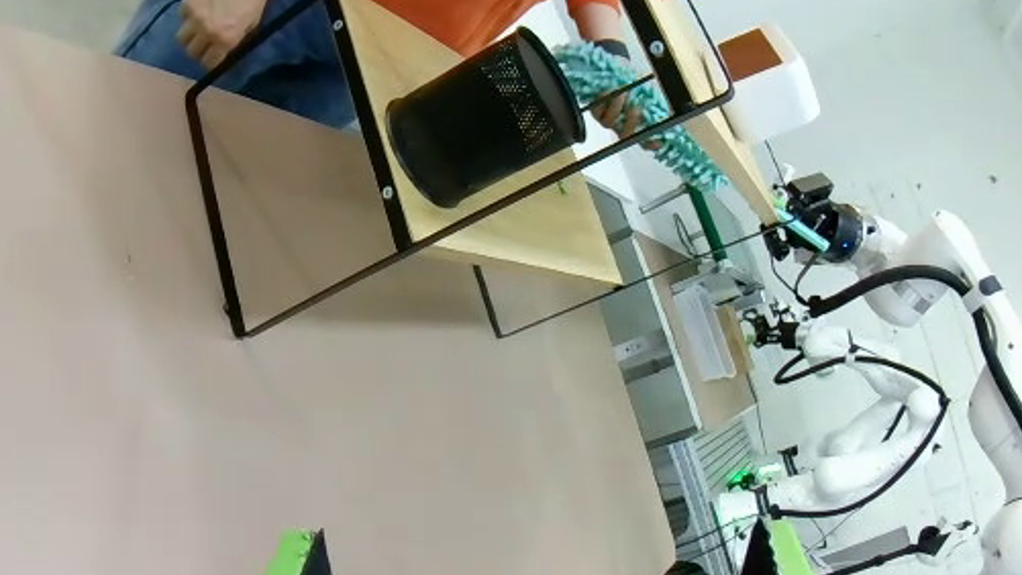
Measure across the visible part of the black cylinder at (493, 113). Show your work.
Real size: about 10.9 cm
Edge pixels: (399, 162), (564, 77)
Apparent size = sqrt((564 - 399)^2 + (162 - 77)^2) = 186 px
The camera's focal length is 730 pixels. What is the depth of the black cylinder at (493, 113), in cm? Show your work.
Distance from the camera = focal length * real size / apparent size = 730 * 10.9 / 186 = 42.8 cm
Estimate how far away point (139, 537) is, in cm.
40.8
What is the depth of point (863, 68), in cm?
280.0
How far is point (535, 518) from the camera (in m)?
0.888
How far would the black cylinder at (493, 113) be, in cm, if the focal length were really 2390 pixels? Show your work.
Distance from the camera = focal length * real size / apparent size = 2390 * 10.9 / 186 = 140.1 cm
